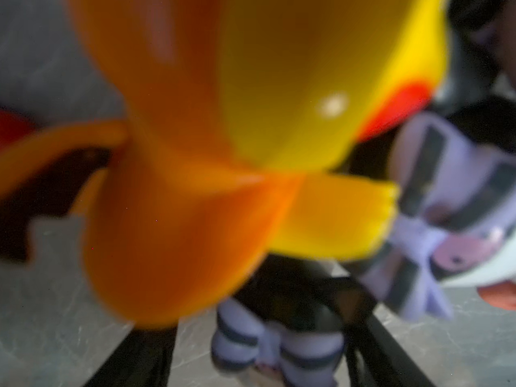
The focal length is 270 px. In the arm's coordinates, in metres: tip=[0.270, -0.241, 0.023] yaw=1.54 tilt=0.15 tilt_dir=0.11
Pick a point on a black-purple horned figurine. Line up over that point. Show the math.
Black-purple horned figurine: pixel (276, 349)
Where the gripper would land: (261, 281)
Error right in the picture ~ 0.003 m
Error up in the picture ~ 0.023 m, ignoring height (the point only appears below the landing spot because of the viewpoint)
Picture right, in the arm's axes = (cos(yaw), sin(yaw)) = (cos(1.54), sin(1.54)) = (0.031, 1.000)
Picture up, in the arm's axes = (-sin(yaw), cos(yaw)) = (-1.000, 0.031)
Move = error right * picture right + error up * picture up = 0.003 * (0.031, 1.000) + 0.023 * (-1.000, 0.031) = (-0.023, 0.004) m
Goal = tip + move = (0.270, -0.241) + (-0.023, 0.004) = (0.247, -0.237) m
Length of the move = sqrt((-0.023)**2 + 0.004**2) = 0.023 m
Lined up to begin with (within 0.02 m)? 0.023 >= 0.02, so no
